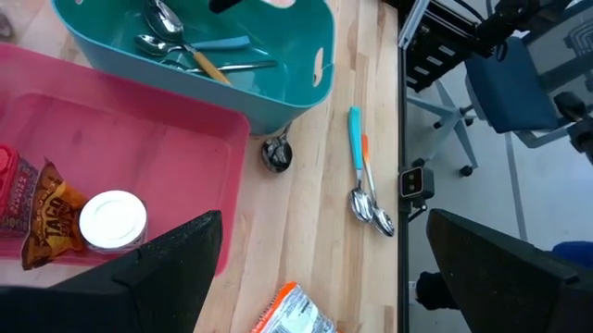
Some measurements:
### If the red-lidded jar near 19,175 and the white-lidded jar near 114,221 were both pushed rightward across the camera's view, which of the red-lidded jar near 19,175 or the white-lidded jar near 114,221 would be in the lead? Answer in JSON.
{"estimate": "the white-lidded jar"}

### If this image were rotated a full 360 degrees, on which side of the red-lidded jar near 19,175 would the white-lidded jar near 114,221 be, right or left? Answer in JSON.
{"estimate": "right"}

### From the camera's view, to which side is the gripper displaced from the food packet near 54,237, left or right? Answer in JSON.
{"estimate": "right"}

